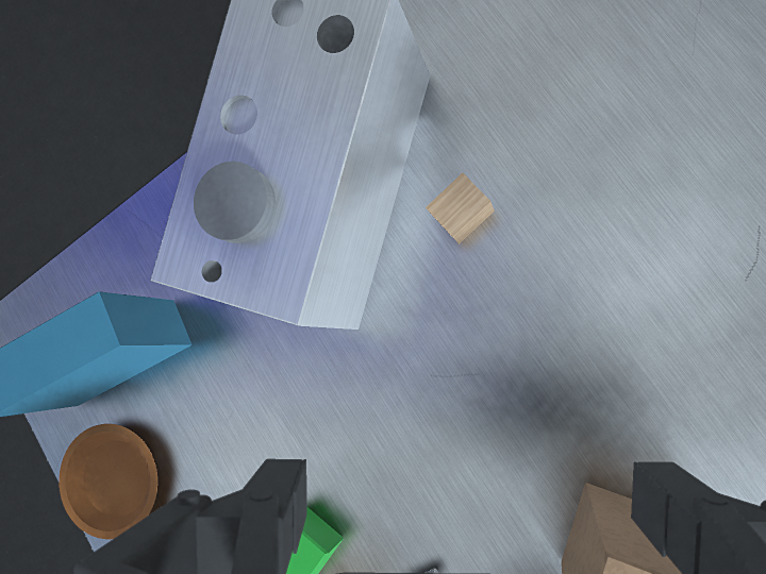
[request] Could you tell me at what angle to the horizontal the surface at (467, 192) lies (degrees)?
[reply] 0 degrees
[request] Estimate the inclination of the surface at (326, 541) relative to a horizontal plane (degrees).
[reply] 90 degrees
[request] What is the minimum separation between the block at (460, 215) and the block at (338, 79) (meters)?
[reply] 0.020 metres
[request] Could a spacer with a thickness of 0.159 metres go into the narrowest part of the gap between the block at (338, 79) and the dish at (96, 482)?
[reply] no
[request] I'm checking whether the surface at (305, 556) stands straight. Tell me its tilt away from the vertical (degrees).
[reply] 90 degrees
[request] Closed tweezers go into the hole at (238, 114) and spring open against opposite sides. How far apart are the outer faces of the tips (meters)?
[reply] 0.015 metres
